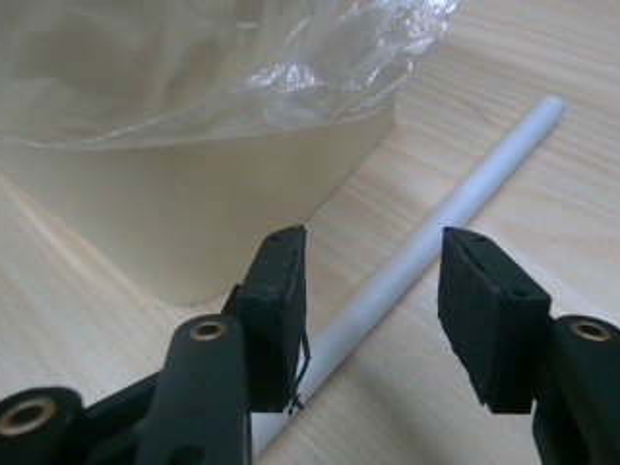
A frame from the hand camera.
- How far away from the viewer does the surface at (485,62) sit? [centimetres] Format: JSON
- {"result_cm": 21.4}
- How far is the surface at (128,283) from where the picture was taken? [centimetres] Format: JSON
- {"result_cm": 16.3}
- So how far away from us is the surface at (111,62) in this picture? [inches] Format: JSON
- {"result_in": 2.9}
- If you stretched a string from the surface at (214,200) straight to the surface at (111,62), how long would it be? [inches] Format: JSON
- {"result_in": 2.0}
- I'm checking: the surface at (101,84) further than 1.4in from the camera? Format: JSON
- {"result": true}
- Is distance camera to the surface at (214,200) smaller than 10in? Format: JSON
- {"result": true}
